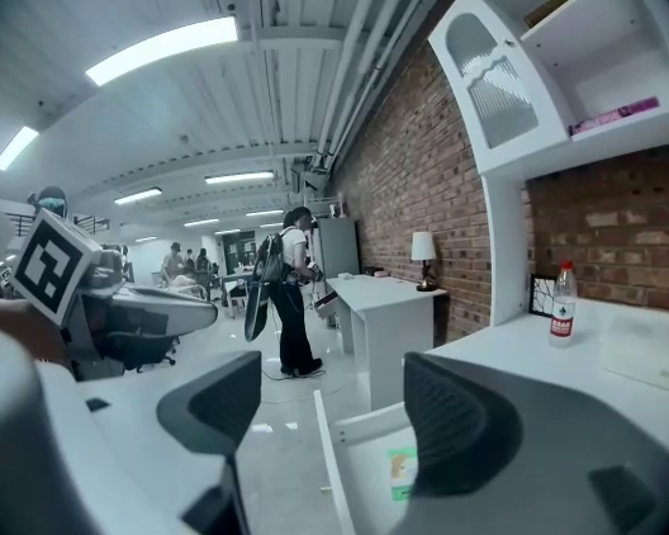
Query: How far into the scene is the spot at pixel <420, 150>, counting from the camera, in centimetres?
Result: 117.4 centimetres, roughly.
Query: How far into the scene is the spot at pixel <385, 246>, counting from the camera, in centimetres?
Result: 196.3 centimetres, roughly.
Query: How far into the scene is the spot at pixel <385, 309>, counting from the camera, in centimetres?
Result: 106.7 centimetres, roughly.
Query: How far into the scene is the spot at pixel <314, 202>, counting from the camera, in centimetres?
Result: 305.3 centimetres, roughly.
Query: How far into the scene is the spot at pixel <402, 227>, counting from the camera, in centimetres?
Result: 159.8 centimetres, roughly.
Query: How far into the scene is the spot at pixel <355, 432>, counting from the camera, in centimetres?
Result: 42.4 centimetres, roughly.
